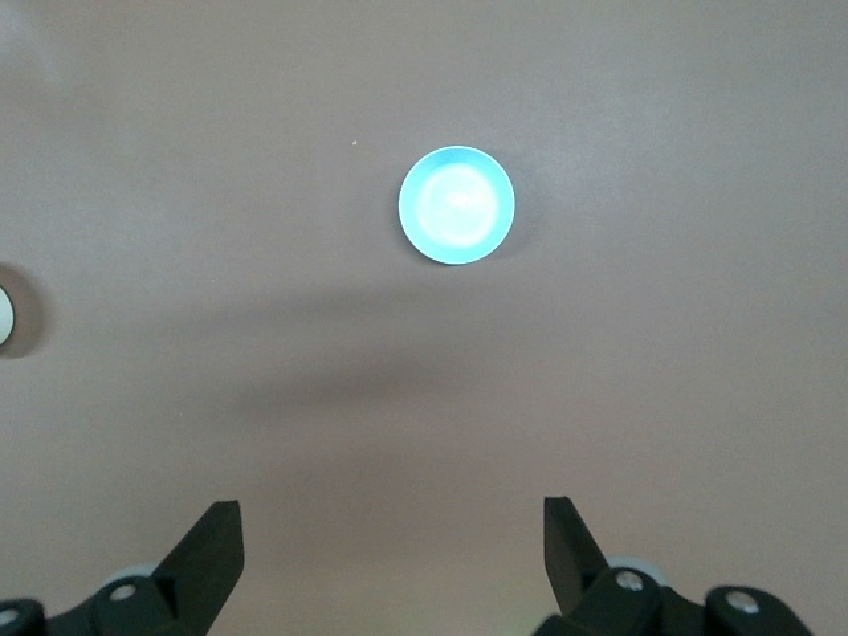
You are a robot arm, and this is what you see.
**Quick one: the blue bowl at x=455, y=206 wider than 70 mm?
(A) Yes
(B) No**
(A)

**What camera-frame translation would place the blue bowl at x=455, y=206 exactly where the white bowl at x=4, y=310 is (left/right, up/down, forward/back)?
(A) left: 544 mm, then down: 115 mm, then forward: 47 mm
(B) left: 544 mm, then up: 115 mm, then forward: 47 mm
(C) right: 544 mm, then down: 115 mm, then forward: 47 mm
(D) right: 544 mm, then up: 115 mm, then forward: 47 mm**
(A)

